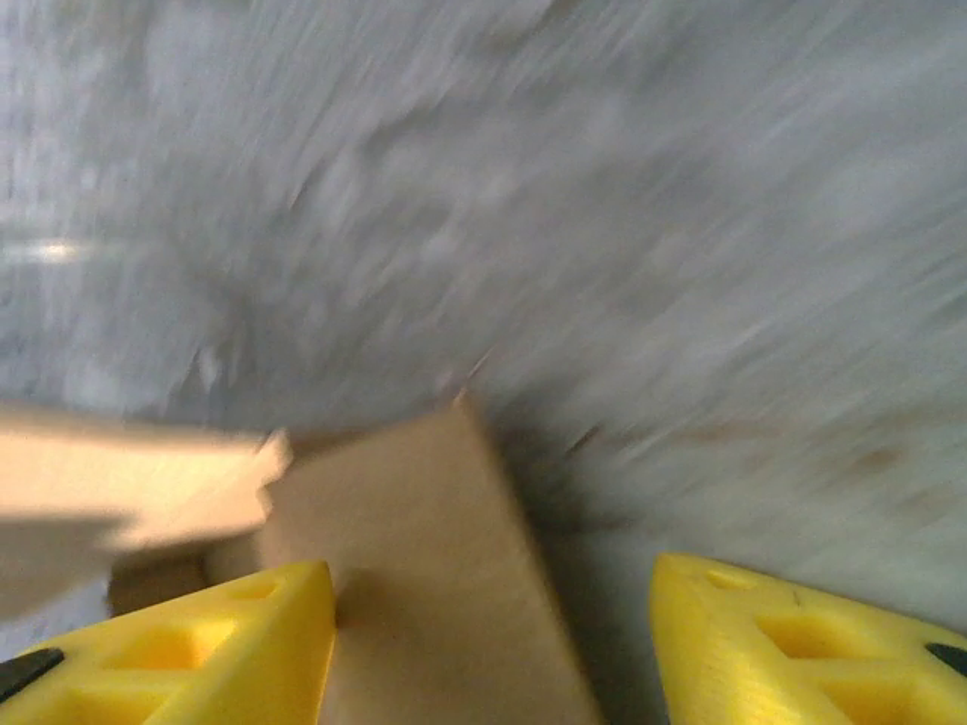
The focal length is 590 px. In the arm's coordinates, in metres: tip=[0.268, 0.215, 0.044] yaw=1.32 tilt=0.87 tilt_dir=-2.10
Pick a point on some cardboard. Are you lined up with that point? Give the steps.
Cardboard: at (451, 627)
Going straight down, the gripper lands at: (507, 578)
Offset right in the picture ≈ -0.005 m
Offset up in the picture ≈ -0.008 m
Picture right, in the arm's axes = (cos(yaw), sin(yaw)) = (cos(1.32), sin(1.32)) = (0.248, 0.969)
Picture up, in the arm's axes = (-sin(yaw), cos(yaw)) = (-0.969, 0.248)
Move = offset right × picture right + offset up × picture up = -0.005 × (0.248, 0.969) + (-0.008) × (-0.969, 0.248) = (0.007, -0.007) m
Goal = tip + move = (0.268, 0.215) + (0.007, -0.007) = (0.275, 0.208) m
Length of the move = √(0.007² + (-0.007)²) = 0.010 m
Lined up (within 0.02 m)? 0.010 < 0.02, so yes
